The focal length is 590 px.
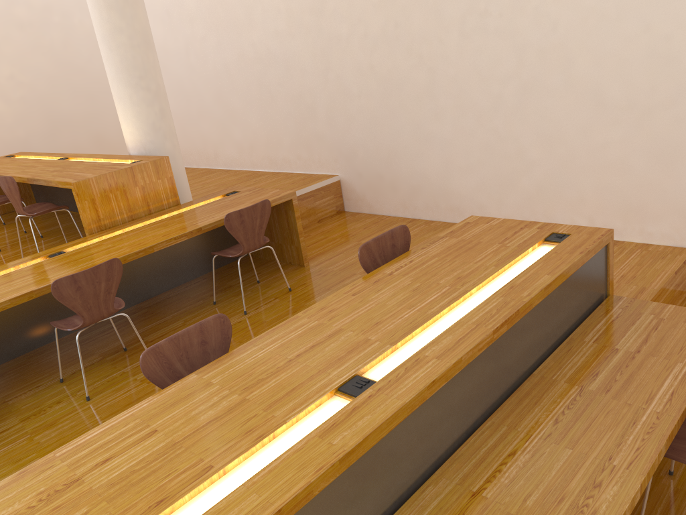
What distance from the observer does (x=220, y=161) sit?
23.7ft

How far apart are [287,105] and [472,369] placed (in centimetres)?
461

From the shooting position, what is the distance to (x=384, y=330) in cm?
215

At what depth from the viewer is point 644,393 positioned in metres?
2.09

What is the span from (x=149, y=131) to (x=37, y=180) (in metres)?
0.93

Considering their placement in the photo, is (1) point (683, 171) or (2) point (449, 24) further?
(2) point (449, 24)

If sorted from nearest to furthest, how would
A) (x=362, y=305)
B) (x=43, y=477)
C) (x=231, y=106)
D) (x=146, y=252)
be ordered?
(x=43, y=477), (x=362, y=305), (x=146, y=252), (x=231, y=106)

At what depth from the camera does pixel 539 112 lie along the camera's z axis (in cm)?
427

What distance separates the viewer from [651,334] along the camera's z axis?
244 cm

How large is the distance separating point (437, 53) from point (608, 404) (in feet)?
11.0

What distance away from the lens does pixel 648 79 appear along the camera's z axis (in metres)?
3.72

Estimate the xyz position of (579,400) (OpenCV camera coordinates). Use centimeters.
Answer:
(84, 51, 211)

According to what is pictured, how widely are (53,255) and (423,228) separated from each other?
2.87 m

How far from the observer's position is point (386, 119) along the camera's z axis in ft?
17.2

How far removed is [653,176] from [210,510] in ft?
11.8

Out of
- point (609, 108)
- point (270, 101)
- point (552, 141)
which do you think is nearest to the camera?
point (609, 108)

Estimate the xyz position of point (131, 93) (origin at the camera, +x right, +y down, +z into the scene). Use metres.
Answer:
(-1.70, -1.31, 4.77)

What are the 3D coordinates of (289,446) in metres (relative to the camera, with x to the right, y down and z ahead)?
(-0.15, 0.52, 1.65)

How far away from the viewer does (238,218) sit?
151 inches

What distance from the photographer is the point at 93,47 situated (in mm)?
7583

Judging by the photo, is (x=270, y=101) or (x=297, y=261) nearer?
(x=297, y=261)

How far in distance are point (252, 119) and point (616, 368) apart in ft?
16.7

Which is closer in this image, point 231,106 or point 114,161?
point 114,161
